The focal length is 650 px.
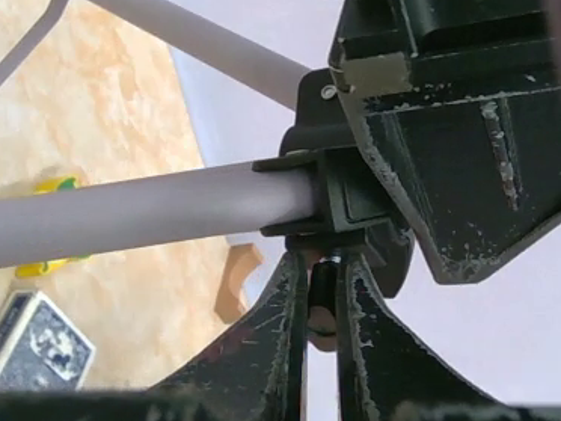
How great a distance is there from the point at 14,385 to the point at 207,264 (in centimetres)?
26.2

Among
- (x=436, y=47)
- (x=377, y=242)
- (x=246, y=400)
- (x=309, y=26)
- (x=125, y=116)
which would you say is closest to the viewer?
(x=246, y=400)

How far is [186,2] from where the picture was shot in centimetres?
61.3

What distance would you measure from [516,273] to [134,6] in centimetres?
50.2

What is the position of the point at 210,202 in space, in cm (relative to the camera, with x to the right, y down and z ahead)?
(-1.4, -0.2, 13.9)

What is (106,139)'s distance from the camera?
0.497 meters

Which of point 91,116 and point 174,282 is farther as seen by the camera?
point 174,282

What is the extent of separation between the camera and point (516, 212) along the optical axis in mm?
137

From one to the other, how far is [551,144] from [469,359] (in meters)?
0.600

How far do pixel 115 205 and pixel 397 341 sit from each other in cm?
7.0

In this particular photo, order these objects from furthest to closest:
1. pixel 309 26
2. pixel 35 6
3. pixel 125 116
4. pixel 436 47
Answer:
1. pixel 309 26
2. pixel 125 116
3. pixel 35 6
4. pixel 436 47

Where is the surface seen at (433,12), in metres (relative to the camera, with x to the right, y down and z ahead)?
(0.022, -0.028, 0.089)

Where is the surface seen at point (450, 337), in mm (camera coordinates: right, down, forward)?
(177, 131, 672)

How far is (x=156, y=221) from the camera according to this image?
0.138m

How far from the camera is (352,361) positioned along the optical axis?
0.087 meters

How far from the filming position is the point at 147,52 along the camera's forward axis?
0.560m

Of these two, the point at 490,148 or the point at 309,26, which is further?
the point at 309,26

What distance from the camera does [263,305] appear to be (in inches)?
4.27

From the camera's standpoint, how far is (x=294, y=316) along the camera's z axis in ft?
0.336

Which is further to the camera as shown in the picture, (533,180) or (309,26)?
(309,26)

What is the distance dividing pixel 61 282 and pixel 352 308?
36.5 cm

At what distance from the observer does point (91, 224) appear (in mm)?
136

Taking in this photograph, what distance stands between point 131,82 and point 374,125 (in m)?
0.452
